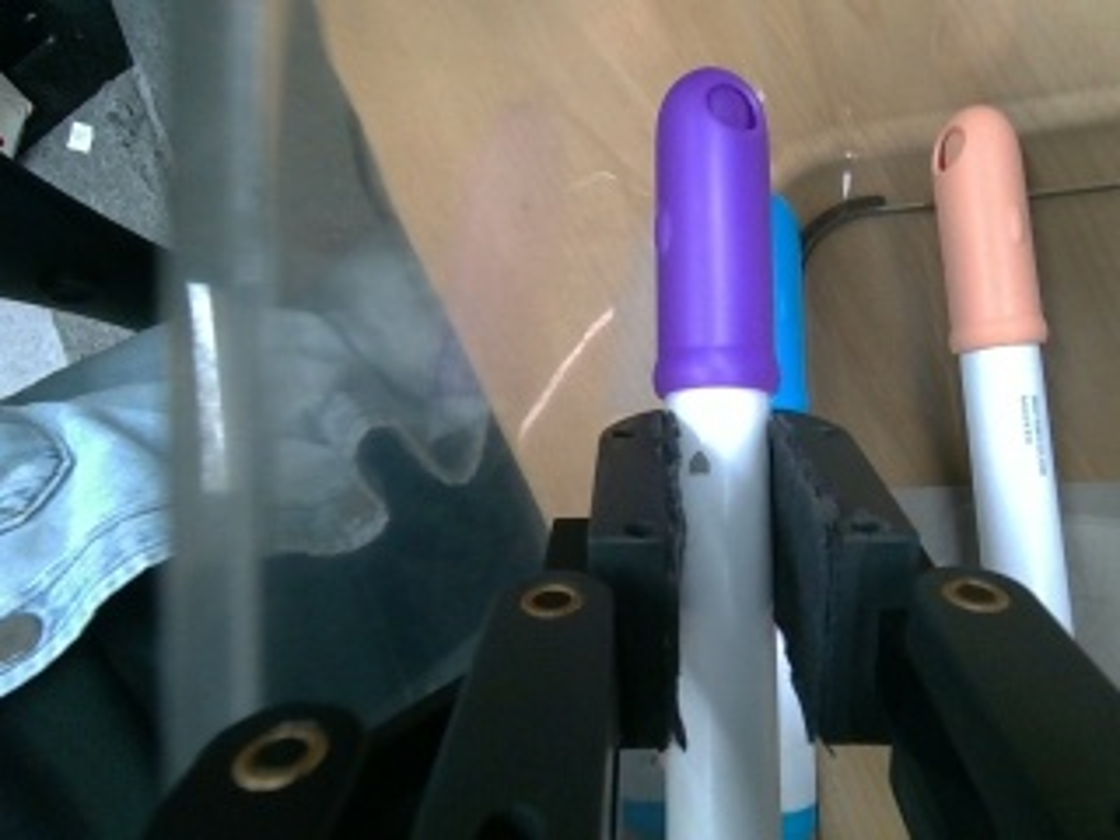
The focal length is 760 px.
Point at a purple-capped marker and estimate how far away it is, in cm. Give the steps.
Position in the image: (712, 236)
Edges: (707, 68), (717, 383)
Apparent span = √((717 - 707)² + (383 - 68)²) = 315 px
Real span ≈ 4.7 cm
Depth = focal length × real span / apparent span = 760 × 4.7 / 315 = 11.3 cm
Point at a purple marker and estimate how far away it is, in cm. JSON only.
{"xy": [715, 351], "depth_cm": 10.4}
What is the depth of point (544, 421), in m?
0.19
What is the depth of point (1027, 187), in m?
0.16
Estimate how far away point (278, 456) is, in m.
0.22
